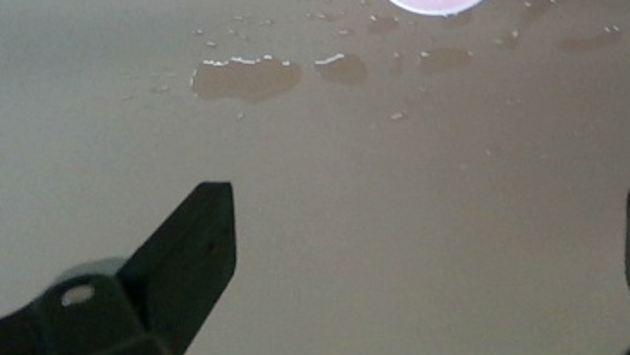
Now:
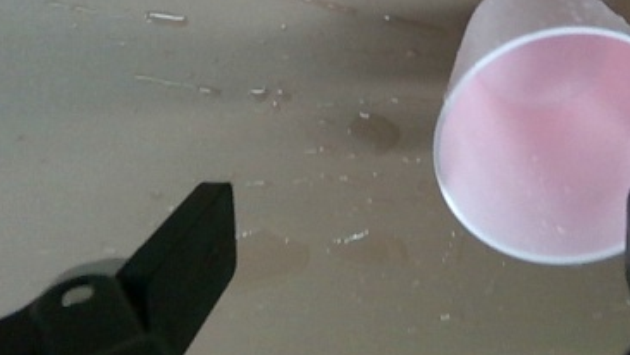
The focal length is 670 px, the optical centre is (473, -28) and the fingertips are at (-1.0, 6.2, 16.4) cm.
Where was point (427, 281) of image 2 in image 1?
[380, 89]
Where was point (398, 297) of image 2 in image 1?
[362, 101]
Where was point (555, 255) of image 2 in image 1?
[436, 12]
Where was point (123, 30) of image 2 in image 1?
out of view
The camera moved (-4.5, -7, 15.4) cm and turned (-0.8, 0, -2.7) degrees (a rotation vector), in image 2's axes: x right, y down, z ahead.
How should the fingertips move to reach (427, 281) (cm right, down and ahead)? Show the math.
Match in image 1: (380, 89)
Lens distortion: small
Corrected for the turn = (380, 89) rotated by (0.8, 0, 2.7) degrees = (375, 75)
Disparity in y = 75 − 281 = -206 px
Pixels from centre = 75 − (-28) = 103 px
Depth = (focal length × move down − pixels from centre × move ahead) ÷ disparity = (670 × (-7) − 103 × 15.4) ÷ (-206) = (-4690 − 1586.2) ÷ (-206) = -6276.2 ÷ (-206) = 30.5 cm
Right of the camera = (x − centre x) × depth ÷ focal length = (427 − 473) × 30.5 ÷ 670 = -2.1 cm
Down from the camera = (y − centre y) × depth ÷ focal length = (281 − (-28)) × 30.5 ÷ 670 = 14.1 cm
Offset = (right, down, depth) − fingertips = (-2.1, 14.1, 30.5) − (-1.0, 6.2, 16.4) = (-1.1, 7.9, 14.1) cm
If I closed now, would that point be between the fingertips? no
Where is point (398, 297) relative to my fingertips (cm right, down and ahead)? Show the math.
Match in image 1: (362, 101)
Lens distortion: small
Corrected for the turn = (362, 101) rotated by (0.8, 0, 2.7) degrees = (357, 86)
Disparity in y = 86 − 297 = -211 px
Pixels from centre = 86 − (-28) = 114 px
Depth = (focal length × move down − pixels from centre × move ahead) ÷ disparity = (670 × (-7) − 114 × 15.4) ÷ (-211) = (-4690 − 1755.6) ÷ (-211) = -6445.6 ÷ (-211) = 30.5 cm
Right of the camera = (x − centre x) × depth ÷ focal length = (398 − 473) × 30.5 ÷ 670 = -3.4 cm
Down from the camera = (y − centre y) × depth ÷ focal length = (297 − (-28)) × 30.5 ÷ 670 = 14.8 cm
Offset = (right, down, depth) − fingertips = (-3.4, 14.8, 30.5) − (-1.0, 6.2, 16.4) = (-2.4, 8.6, 14.1) cm
If I closed now, would that point be between the fingertips? no
